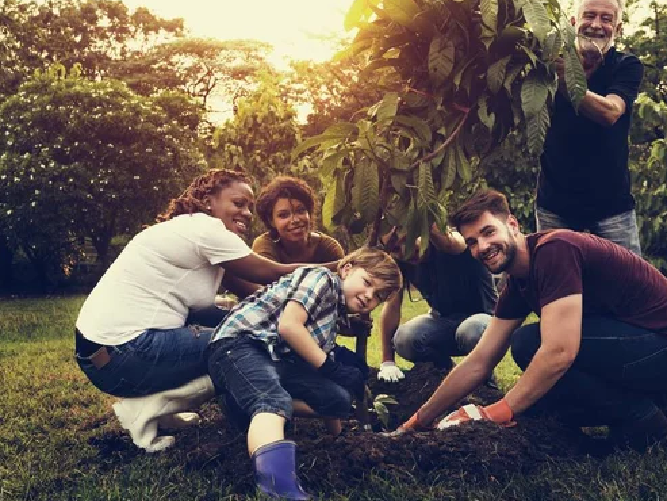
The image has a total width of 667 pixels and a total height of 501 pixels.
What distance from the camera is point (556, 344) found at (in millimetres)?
3056

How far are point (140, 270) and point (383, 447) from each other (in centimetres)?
140

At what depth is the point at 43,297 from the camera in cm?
1602

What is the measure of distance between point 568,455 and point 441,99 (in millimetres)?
1679

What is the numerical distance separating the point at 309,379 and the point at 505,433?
89 centimetres

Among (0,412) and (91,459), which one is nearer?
(91,459)

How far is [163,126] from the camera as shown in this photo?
15.9 m

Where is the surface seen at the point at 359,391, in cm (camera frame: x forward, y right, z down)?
(343, 12, 65)

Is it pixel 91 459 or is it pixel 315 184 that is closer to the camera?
pixel 91 459

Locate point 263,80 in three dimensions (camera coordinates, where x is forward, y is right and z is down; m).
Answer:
(7.16, -0.68, -1.63)

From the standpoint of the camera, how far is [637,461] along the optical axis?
319 centimetres

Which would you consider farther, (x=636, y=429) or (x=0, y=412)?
(x=0, y=412)

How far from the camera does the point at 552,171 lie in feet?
13.2

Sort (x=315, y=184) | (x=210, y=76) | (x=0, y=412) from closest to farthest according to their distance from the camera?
(x=0, y=412), (x=315, y=184), (x=210, y=76)

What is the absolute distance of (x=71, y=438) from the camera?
3.90 metres

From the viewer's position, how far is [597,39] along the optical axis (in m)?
3.67

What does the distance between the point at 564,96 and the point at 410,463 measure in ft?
6.02

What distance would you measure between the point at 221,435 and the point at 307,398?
1.81 ft

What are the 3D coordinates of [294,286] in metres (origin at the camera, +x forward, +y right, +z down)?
(3.25, -0.17, 0.16)

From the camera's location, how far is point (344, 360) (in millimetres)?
3552

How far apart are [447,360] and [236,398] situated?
83.5 inches

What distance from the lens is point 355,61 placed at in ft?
17.5

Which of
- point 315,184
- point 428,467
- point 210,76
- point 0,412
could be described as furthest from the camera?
point 210,76
